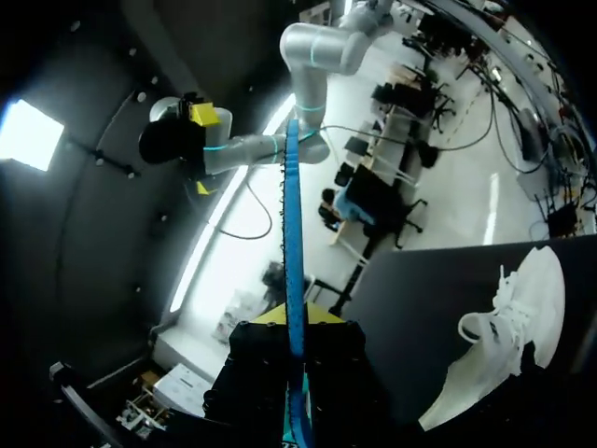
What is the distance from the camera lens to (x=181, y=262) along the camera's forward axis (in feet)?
9.448

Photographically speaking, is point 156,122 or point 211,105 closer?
point 211,105

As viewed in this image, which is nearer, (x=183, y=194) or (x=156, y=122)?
(x=156, y=122)

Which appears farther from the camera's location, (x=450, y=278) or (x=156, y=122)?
(x=450, y=278)

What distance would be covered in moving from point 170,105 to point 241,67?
3452mm

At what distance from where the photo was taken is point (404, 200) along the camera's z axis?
2.687 metres

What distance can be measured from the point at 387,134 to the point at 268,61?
9.281 feet

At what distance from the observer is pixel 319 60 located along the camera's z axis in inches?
12.02

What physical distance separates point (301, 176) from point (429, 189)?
6.786ft

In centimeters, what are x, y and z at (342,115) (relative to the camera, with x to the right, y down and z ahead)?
(87.6, -228.0, 341.8)

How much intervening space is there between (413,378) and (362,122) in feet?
13.391

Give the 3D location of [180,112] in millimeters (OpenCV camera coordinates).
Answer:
(-167, -164, 205)

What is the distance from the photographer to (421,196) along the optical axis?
2.176 metres

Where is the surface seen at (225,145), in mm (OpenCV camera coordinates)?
(-194, -220, 459)

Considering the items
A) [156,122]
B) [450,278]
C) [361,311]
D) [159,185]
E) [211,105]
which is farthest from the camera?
[159,185]

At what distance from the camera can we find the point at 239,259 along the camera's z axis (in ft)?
10.453

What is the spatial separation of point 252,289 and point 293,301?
3280 mm

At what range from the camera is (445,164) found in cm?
178.5

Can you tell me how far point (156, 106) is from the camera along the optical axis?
31.3 cm

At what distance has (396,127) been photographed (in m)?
3.276

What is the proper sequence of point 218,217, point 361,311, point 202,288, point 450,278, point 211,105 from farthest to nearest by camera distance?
point 202,288 > point 218,217 > point 361,311 > point 450,278 > point 211,105

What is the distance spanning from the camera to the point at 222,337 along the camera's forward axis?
3.059 m

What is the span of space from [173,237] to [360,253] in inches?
126.75
